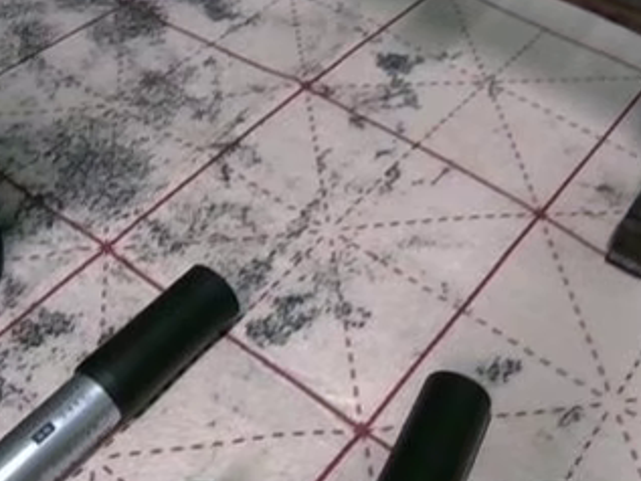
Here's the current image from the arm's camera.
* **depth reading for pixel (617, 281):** 24.3 centimeters.
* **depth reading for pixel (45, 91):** 30.1 centimeters.
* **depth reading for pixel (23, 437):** 19.1 centimeters.
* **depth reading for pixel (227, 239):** 25.4 centimeters.
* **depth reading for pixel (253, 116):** 29.1 centimeters.
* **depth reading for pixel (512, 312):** 23.5 centimeters.
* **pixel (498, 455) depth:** 20.5 centimeters.
